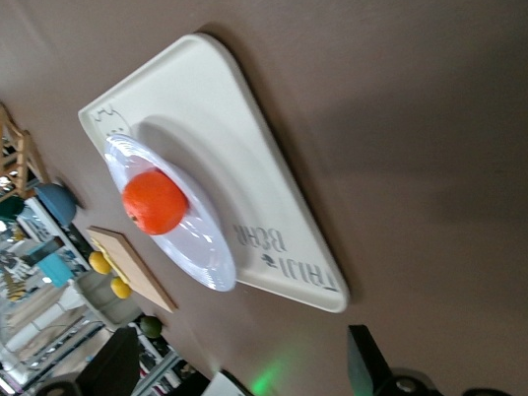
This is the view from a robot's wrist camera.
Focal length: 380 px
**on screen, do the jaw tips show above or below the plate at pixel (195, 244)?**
The jaw tips appear below the plate at pixel (195, 244) in the frame.

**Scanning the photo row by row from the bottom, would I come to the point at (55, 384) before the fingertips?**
Yes.

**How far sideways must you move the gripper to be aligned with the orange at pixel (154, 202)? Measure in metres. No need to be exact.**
0.11 metres to the left or so.

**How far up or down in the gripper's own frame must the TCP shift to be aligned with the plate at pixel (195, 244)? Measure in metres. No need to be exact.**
It's 0.05 metres down in the gripper's frame.

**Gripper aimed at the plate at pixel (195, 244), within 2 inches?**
no

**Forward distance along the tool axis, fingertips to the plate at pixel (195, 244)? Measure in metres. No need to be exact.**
Looks like 0.35 metres.

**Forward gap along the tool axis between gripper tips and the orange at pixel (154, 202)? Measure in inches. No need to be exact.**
Something like 10 inches.

